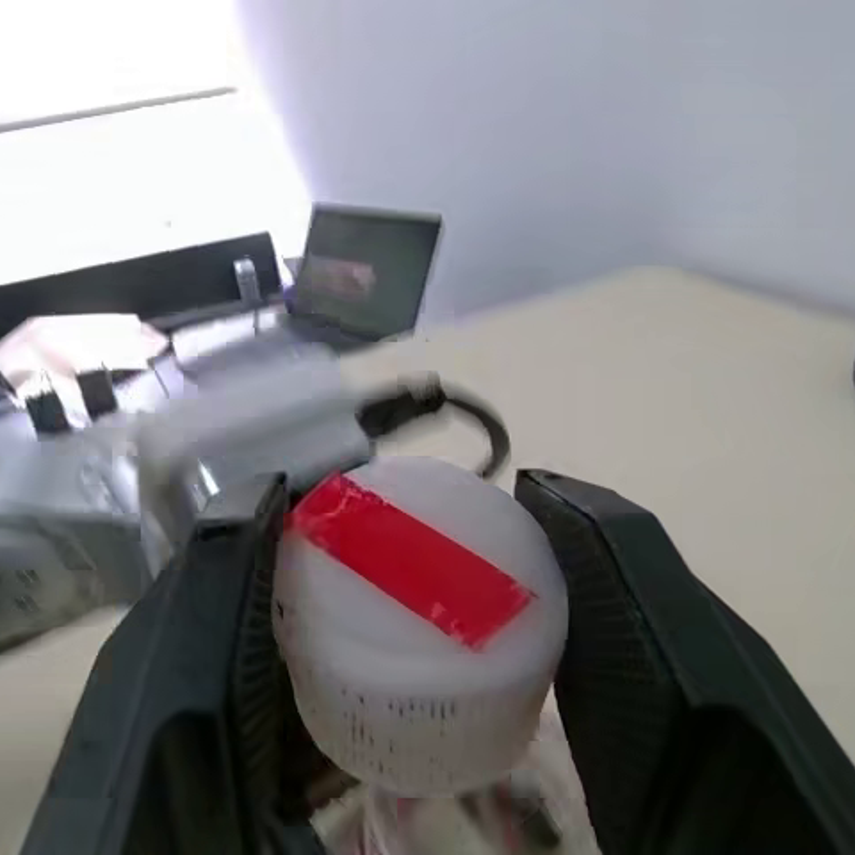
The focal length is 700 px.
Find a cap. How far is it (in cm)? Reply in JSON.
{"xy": [410, 626], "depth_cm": 7.6}
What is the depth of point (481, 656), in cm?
7.3
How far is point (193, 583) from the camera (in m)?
0.069
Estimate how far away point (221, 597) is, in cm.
6.7
